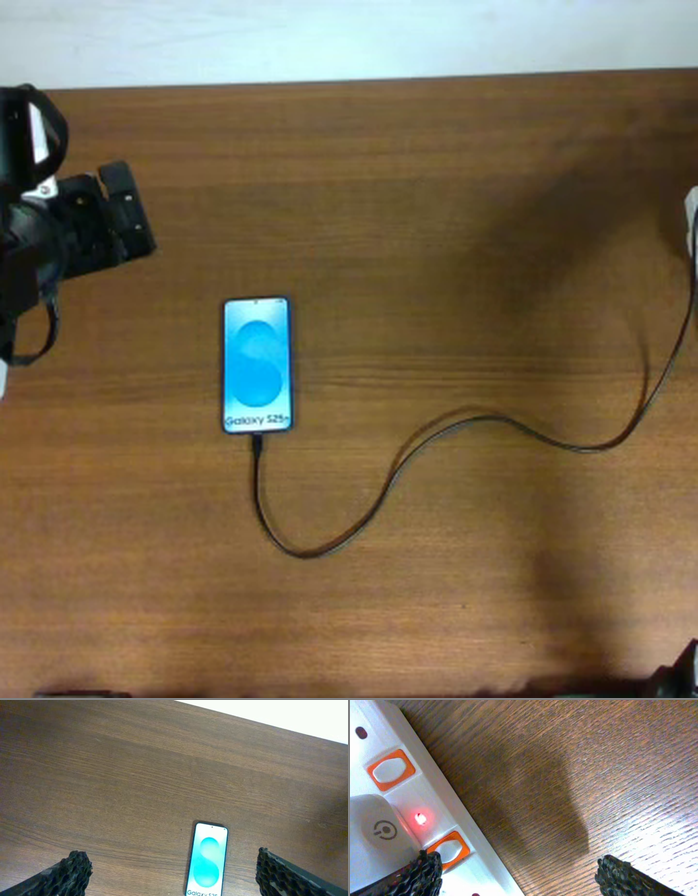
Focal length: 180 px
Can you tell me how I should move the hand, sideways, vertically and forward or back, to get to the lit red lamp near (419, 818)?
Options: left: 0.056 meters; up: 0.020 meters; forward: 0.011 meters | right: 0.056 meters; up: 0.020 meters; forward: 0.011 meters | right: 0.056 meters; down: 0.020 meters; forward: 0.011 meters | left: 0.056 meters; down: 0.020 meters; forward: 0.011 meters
left: 0.056 meters; up: 0.020 meters; forward: 0.011 meters
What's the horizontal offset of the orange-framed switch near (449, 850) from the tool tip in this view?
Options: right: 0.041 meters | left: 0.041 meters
left: 0.041 meters
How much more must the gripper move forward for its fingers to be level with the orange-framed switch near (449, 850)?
0.006 meters
